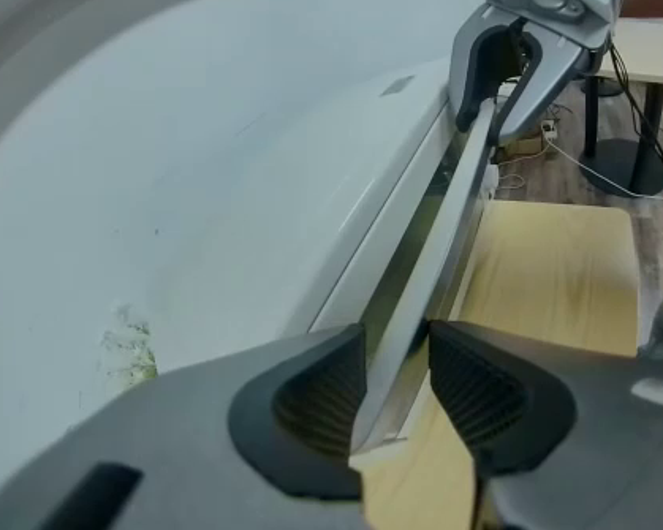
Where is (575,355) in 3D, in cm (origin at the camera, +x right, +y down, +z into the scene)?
(7.2, 3.4, 5.1)

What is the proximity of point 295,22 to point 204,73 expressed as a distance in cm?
24.8

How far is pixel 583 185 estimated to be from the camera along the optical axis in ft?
2.64

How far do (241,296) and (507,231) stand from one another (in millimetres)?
388

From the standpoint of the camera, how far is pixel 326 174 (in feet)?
0.59

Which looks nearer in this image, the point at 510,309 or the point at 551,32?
the point at 551,32

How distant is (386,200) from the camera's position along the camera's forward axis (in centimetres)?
14.7

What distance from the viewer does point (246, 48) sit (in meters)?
0.35

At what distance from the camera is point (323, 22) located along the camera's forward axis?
1.334ft

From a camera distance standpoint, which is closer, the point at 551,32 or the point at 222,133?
the point at 551,32

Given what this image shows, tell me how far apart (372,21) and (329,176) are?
71.5 centimetres

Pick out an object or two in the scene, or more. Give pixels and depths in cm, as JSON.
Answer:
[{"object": "handle bar", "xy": [442, 239], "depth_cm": 12.1}]

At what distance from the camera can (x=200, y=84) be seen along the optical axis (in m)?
0.34

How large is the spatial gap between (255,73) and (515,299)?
0.60 m

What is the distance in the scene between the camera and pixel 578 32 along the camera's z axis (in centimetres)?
5.4

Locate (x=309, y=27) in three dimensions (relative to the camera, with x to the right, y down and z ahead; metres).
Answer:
(-0.086, -0.538, 0.395)

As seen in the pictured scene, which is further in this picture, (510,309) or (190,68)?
(190,68)

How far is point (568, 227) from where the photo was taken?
0.25 m
